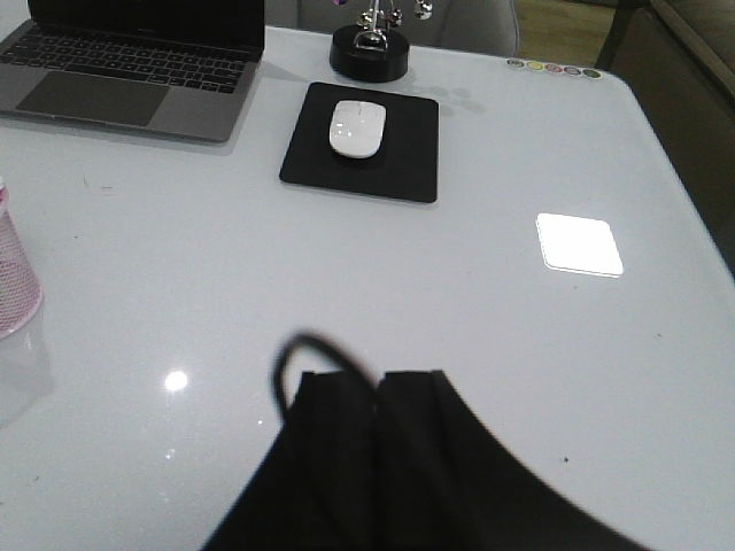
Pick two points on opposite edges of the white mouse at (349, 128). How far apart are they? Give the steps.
Physical span ≈ 5.6 cm
Edge pixels: (330, 125), (381, 133)
Apparent span = sqrt((381 - 330)^2 + (133 - 125)^2) = 52 px
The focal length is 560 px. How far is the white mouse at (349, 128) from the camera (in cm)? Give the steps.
Distance from the camera = focal length * physical span / apparent span = 560 * 5.6 / 52 = 60.3 cm
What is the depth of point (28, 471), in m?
0.351
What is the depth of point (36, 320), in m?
0.426
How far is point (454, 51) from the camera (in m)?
0.898
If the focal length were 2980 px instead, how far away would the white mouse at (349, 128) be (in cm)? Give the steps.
Distance from the camera = focal length * physical span / apparent span = 2980 * 5.6 / 52 = 320.9 cm
